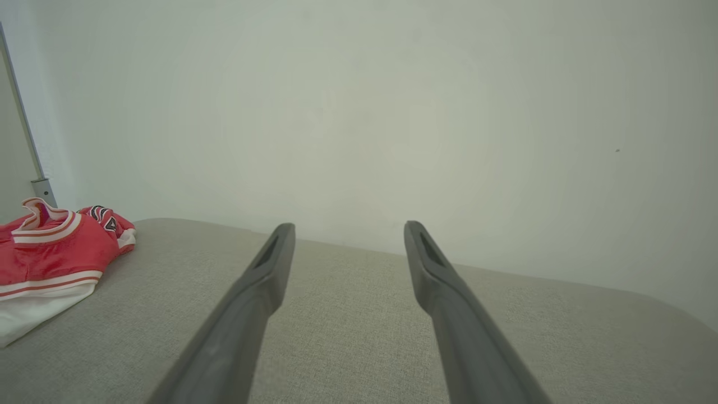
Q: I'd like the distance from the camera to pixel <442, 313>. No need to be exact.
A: Its depth is about 0.07 meters.
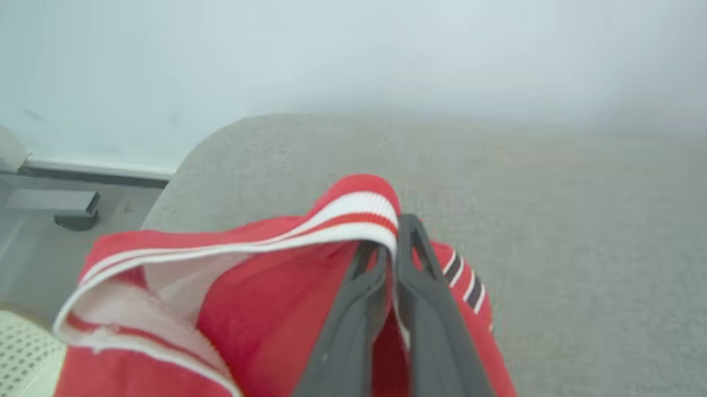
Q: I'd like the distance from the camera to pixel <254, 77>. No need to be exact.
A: Its depth is about 0.46 meters.
